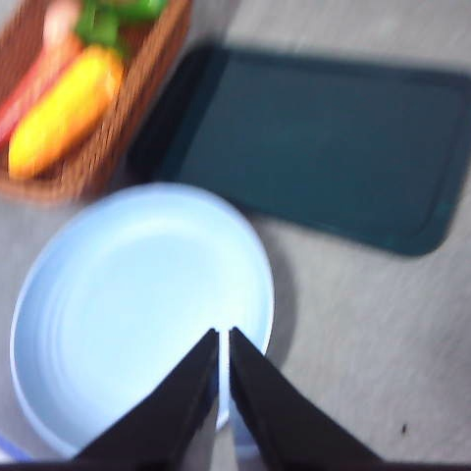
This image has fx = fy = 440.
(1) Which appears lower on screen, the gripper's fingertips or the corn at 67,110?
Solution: the gripper's fingertips
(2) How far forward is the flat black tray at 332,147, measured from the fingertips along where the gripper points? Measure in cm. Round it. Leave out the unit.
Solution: 24
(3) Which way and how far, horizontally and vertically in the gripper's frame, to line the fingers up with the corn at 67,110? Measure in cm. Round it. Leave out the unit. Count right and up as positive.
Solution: (-13, +3)
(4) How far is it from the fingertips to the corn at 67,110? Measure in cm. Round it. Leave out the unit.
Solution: 32
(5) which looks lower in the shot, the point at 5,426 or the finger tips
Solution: the point at 5,426
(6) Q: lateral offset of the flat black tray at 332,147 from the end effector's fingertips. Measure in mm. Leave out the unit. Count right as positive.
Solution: +85
